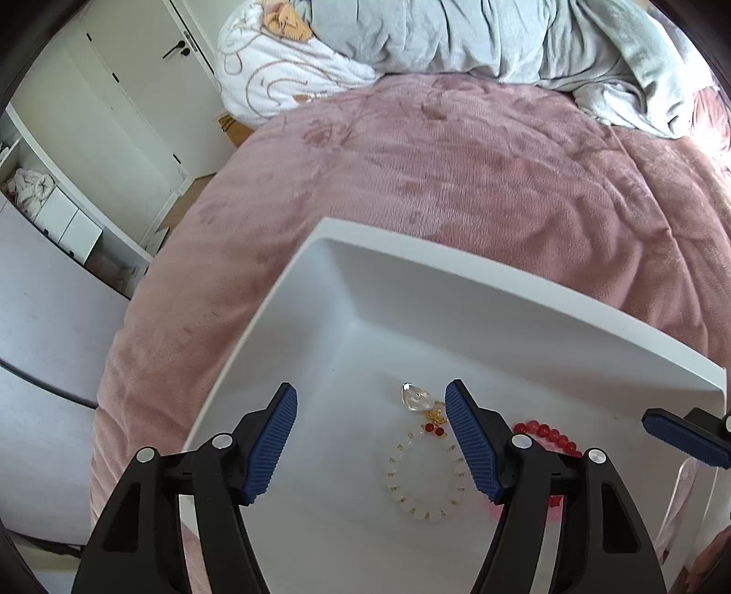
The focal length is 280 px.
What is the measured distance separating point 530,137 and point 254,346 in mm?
442

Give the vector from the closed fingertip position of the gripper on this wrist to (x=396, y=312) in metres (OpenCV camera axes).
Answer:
(0.019, -0.036, 0.057)

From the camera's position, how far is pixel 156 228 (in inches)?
62.99

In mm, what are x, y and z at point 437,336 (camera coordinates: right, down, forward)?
(47, 14, 188)

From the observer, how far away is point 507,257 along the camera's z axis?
0.769 feet

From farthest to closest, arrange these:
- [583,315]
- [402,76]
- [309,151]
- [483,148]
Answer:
[402,76]
[309,151]
[483,148]
[583,315]

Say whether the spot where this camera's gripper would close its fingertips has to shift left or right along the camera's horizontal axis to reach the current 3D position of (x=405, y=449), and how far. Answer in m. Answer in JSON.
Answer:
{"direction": "right", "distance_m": 0.026}

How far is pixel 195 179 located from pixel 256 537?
95.72 inches

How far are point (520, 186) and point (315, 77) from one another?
0.460 meters

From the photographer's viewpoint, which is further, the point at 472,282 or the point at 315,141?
the point at 315,141

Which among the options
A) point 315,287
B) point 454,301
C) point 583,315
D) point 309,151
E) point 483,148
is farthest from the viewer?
point 309,151

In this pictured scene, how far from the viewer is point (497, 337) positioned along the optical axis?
6.00 inches

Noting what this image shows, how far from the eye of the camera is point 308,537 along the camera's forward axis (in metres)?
0.154

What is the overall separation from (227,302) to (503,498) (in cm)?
26.5

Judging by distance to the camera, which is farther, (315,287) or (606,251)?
(606,251)

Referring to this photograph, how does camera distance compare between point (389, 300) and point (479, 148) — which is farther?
point (479, 148)

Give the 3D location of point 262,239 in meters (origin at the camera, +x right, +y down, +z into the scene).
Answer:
(-0.113, -0.081, 0.276)

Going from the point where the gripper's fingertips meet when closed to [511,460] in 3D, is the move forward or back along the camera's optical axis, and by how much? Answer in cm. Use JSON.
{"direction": "back", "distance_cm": 6.4}

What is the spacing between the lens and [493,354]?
0.172 m

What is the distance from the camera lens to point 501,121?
13.00 inches

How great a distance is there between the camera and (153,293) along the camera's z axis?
261 millimetres

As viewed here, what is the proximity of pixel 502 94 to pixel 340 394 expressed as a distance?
597mm

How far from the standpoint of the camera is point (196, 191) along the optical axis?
164.6 cm

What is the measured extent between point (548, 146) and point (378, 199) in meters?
0.278

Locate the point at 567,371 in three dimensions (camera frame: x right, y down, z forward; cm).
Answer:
(12.4, 3.5, 14.1)

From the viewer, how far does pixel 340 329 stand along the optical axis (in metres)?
0.214

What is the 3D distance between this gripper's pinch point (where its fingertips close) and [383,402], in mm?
74
